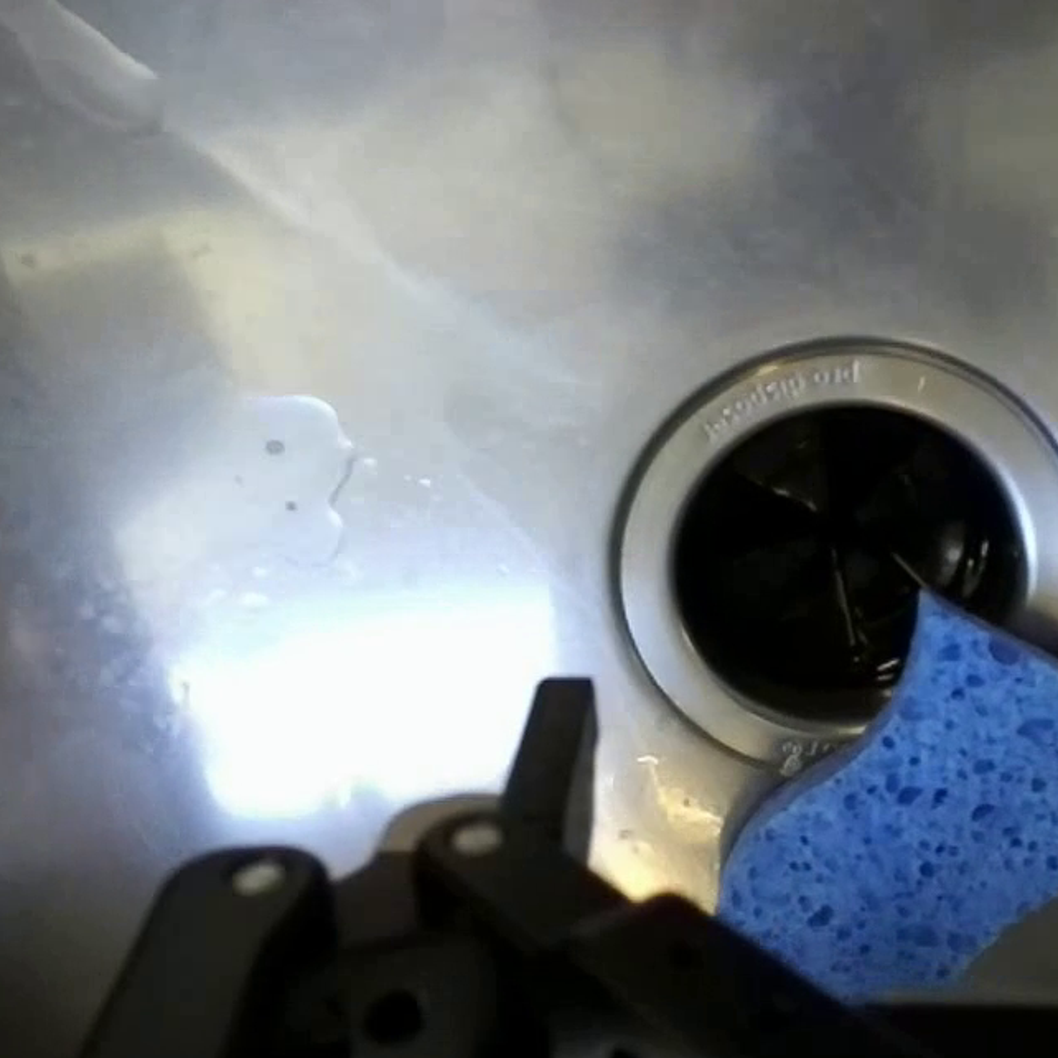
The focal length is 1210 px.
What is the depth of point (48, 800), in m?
0.336
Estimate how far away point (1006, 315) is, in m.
0.276
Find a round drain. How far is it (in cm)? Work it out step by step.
Pixel: (852, 480)
Edges: (631, 634), (1046, 435)
Size in pixels = √((1046 - 631)² + (634 - 435)²) = 460 px
Actual size ≈ 11.4 cm
Distance = focal length × actual size / size in pixels = 1210 × 11.4 / 460 = 30.0 cm
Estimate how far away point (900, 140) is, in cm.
26.2
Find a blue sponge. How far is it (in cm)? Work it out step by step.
Pixel: (969, 809)
Edges: (847, 748), (1044, 903)
Size in pixels = √((1044 - 847)² + (903 - 748)²) = 251 px
Actual size ≈ 6.5 cm
Distance = focal length × actual size / size in pixels = 1210 × 6.5 / 251 = 31.3 cm
